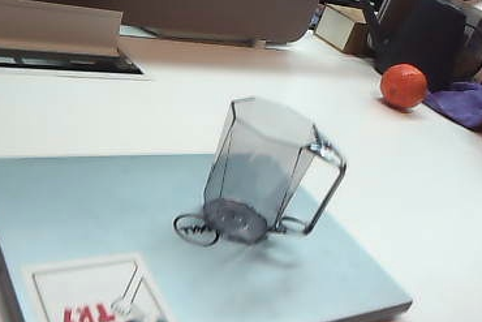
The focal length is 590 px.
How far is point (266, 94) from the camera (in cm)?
89.8
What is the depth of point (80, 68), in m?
0.773
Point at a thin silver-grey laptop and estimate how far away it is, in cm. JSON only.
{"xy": [86, 248], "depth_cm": 43.6}
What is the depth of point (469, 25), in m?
1.176
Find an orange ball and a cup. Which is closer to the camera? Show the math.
Orange ball: pixel (403, 81), depth ≈ 100.3 cm
Cup: pixel (269, 144), depth ≈ 45.7 cm
Compare the depths: 45.7 < 100.3
Closer to the camera: cup
